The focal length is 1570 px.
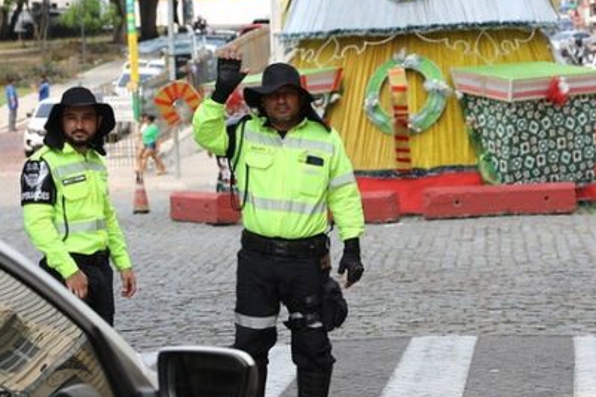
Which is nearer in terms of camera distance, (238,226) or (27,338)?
(27,338)

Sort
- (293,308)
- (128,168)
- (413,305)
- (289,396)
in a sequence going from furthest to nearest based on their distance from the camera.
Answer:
1. (128,168)
2. (413,305)
3. (289,396)
4. (293,308)

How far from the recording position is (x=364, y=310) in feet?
46.4

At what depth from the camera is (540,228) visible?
20738 millimetres

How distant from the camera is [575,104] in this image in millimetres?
22992

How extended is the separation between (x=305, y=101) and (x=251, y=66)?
143 feet

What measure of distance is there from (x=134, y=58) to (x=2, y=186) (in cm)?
384

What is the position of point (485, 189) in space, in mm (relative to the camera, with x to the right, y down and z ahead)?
(2673, -127, 22332)

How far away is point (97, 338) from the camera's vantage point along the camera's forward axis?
3690 mm

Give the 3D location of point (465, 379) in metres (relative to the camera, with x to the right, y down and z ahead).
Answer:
(1.12, 1.21, 10.47)

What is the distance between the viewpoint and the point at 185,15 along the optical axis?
7083 centimetres

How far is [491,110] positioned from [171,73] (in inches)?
868

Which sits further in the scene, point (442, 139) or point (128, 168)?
point (128, 168)

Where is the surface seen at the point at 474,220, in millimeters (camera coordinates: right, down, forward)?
(2498, 315, 22096)

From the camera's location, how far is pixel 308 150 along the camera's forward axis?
8340mm

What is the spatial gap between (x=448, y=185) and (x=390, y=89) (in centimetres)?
167

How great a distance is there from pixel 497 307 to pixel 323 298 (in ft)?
19.3

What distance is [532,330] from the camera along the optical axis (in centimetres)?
1256

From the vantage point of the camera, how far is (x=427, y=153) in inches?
922

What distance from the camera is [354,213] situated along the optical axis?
8449 mm

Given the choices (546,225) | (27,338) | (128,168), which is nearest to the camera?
(27,338)

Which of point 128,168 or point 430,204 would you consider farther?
point 128,168

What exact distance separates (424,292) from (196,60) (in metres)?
35.0
